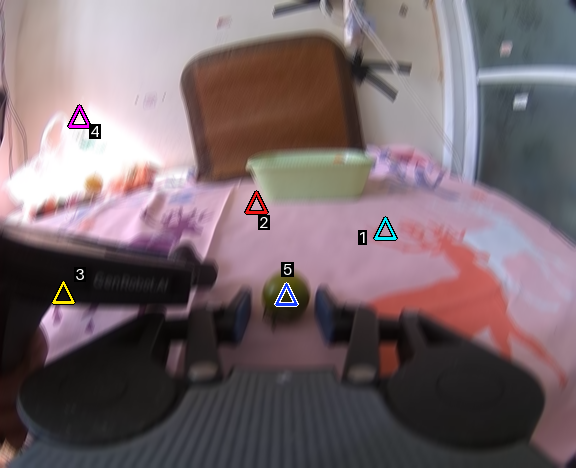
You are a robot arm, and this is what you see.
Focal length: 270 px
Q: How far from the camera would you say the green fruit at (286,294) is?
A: About 13.7 centimetres
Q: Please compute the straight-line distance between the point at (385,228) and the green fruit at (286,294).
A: About 15.9 centimetres
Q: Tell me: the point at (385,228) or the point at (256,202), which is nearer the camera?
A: The point at (385,228)
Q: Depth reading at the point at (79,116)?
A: About 53.9 centimetres
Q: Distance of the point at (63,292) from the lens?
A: About 6.3 centimetres
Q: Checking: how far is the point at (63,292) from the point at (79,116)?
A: About 77.1 centimetres
